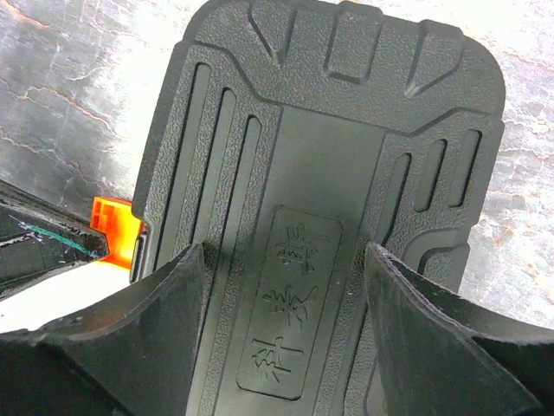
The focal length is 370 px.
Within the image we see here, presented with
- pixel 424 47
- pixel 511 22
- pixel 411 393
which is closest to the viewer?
pixel 411 393

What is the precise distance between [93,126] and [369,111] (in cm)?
15.8

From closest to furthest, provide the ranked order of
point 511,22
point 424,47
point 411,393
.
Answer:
point 411,393 → point 424,47 → point 511,22

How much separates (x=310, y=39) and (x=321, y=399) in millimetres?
145

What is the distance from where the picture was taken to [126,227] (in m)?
0.211

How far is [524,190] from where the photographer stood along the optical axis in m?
0.208

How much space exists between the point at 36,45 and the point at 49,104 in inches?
1.29

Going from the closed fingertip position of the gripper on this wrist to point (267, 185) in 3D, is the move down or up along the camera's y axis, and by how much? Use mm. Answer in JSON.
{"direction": "up", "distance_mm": 26}

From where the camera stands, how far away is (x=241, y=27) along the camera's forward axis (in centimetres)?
14.4

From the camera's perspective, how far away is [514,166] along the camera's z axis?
0.207 m

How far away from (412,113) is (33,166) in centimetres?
20.8

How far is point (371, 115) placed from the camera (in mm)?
143

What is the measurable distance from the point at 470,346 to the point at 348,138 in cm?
9.8

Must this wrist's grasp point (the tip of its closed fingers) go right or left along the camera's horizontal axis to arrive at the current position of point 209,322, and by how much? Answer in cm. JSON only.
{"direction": "left", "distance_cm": 3.2}

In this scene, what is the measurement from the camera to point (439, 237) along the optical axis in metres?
0.146

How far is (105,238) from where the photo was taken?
0.198 m

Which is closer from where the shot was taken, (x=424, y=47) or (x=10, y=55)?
(x=424, y=47)

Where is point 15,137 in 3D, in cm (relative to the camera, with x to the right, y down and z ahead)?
(-15.0, -4.1, 21.8)

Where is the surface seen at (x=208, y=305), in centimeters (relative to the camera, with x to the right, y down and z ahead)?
(-2.8, 4.0, 15.3)

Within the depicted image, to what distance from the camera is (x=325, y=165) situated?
0.147 meters

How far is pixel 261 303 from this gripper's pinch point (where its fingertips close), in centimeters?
2.4

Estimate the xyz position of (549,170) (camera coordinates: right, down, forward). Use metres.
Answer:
(0.155, -0.021, 0.206)

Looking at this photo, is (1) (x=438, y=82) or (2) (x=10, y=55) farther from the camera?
(2) (x=10, y=55)

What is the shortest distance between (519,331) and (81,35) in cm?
24.2

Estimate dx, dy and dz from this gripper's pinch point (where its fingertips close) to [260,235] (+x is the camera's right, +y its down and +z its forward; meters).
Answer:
(-0.010, -0.007, 0.002)

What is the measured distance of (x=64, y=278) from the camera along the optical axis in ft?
0.736

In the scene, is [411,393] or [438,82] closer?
[411,393]
